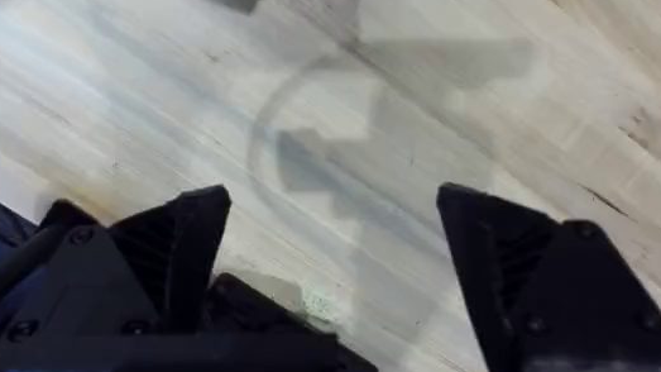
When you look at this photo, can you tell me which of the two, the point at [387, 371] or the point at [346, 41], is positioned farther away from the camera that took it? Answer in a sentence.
Of the point at [387, 371] and the point at [346, 41], the more distant from the viewpoint is the point at [387, 371].
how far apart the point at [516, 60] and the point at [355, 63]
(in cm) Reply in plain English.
Straight-line distance, the point at [516, 60] to the point at [355, 63]: 14.1 cm.
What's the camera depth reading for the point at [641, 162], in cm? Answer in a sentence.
Along the camera's viewing axis, the point at [641, 162] is 42.8 cm out.
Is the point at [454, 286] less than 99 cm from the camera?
Yes.
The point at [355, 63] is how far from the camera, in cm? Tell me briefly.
The point at [355, 63] is at a depth of 40.5 cm.
